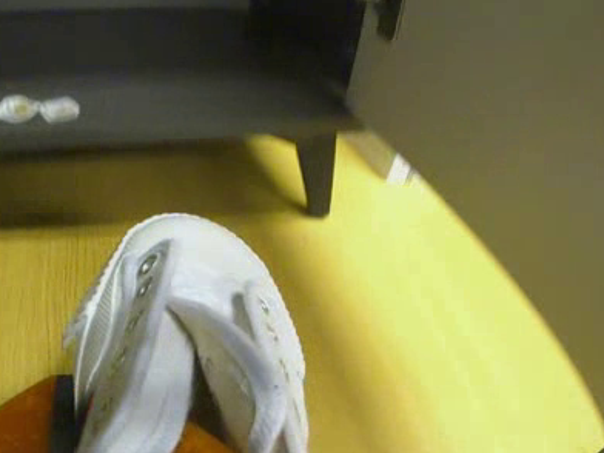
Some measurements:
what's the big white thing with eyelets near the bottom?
a shoe
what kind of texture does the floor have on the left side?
wood grain
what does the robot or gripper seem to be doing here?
handling a shoe by a cabinet
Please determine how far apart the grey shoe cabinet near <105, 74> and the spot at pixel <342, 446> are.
In the real scene, the grey shoe cabinet near <105, 74> and the spot at pixel <342, 446> are separated by 13.8 inches, point to point.
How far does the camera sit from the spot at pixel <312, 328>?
Relative to the camera, the spot at pixel <312, 328> sits at a depth of 14.3 inches.
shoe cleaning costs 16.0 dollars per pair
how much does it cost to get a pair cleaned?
16.0 dollars
